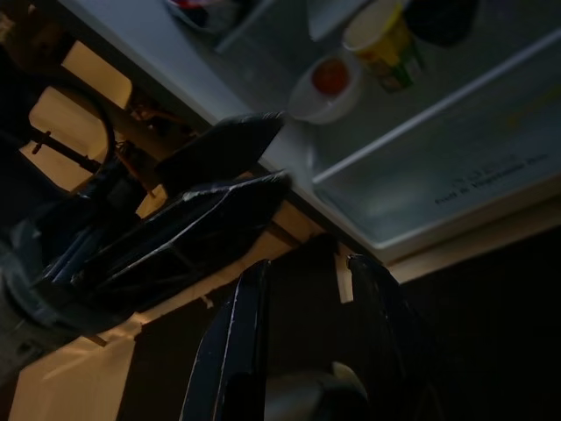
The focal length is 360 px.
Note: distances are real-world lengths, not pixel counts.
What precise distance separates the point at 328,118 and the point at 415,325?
1.686 feet

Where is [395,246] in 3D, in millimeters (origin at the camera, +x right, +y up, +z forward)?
(210, -78, 643)

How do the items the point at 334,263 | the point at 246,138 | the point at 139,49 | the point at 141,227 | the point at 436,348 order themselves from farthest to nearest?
the point at 334,263 > the point at 139,49 > the point at 246,138 > the point at 141,227 > the point at 436,348

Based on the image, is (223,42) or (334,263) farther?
(334,263)

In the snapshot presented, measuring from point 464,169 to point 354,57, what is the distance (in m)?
0.243

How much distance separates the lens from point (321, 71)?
602mm

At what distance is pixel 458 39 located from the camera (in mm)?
470

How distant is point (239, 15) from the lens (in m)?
0.455

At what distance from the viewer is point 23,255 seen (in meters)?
0.127

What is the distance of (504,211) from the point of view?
0.564m

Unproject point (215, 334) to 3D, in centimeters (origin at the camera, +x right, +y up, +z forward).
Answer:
(-1.4, -2.8, 7.4)

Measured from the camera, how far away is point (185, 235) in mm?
98

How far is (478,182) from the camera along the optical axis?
1.782 feet

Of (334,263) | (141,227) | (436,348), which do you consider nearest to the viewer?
(436,348)

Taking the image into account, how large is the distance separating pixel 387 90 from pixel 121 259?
0.489 meters

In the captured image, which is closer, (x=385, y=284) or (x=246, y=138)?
(x=385, y=284)

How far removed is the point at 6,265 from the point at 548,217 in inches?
26.01

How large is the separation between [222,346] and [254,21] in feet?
1.598

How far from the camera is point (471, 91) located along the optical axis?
0.424 meters

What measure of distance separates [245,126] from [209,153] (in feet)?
0.073

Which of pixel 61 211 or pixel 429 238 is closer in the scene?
pixel 61 211

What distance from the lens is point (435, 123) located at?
0.463 m

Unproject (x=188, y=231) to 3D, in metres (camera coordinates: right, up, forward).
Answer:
(-0.026, -0.008, 0.098)
